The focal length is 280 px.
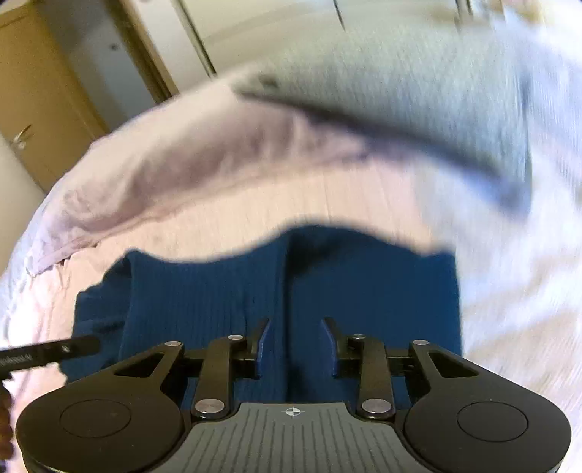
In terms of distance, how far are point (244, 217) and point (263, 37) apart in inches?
63.44

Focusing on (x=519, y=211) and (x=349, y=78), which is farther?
(x=349, y=78)

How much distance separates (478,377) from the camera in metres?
0.057

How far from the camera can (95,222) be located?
1.387ft

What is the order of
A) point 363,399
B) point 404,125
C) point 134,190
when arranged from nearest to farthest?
point 363,399 < point 404,125 < point 134,190

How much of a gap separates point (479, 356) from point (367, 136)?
25.4cm

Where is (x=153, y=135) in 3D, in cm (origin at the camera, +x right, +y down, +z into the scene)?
(-21.2, -15.9, 38.6)

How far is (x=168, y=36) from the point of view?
4.364 ft

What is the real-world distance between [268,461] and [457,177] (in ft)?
0.846

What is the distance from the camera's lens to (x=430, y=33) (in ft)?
0.679

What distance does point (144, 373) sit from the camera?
69 mm

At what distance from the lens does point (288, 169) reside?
0.317 metres

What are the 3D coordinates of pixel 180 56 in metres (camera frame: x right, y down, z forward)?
(-0.696, -1.150, 1.443)

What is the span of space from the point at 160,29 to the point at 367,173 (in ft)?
6.005

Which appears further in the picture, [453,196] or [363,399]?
[453,196]

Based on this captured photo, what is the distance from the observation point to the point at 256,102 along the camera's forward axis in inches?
13.77

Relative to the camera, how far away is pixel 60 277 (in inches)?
14.52

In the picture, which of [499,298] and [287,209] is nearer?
[499,298]

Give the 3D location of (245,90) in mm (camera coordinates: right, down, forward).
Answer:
(-62, -203, 353)

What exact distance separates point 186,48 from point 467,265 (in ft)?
6.190

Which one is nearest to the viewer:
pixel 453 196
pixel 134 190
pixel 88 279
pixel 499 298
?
pixel 499 298

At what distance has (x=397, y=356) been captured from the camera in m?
0.081

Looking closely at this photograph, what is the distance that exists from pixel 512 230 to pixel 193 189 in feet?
1.182
